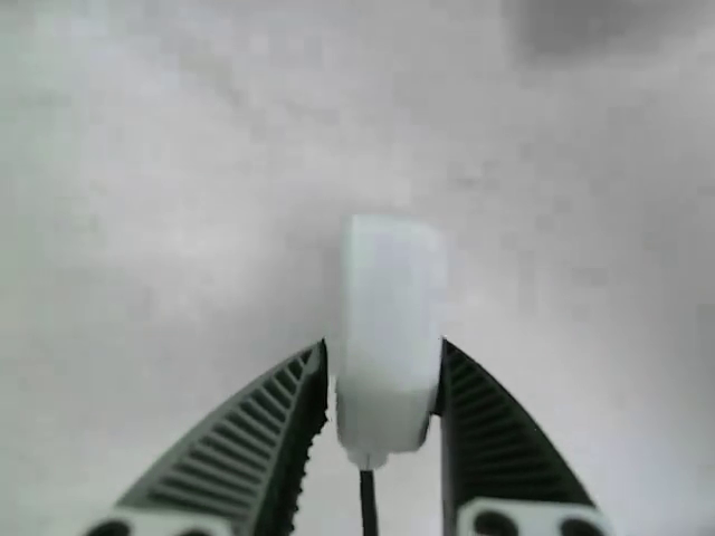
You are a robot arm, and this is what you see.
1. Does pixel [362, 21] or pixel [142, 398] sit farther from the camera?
Pixel [142, 398]
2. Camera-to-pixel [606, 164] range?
Roughly 12.1 cm
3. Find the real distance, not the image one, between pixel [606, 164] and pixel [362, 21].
Roughly 6.6 cm
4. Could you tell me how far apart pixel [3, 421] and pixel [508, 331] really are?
Roughly 14.8 cm
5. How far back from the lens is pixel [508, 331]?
Roughly 14.2 cm
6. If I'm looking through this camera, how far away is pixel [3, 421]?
Roughly 14.7 cm
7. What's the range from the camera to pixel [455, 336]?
Roughly 14.2 cm
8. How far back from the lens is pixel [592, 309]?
Roughly 14.1 cm
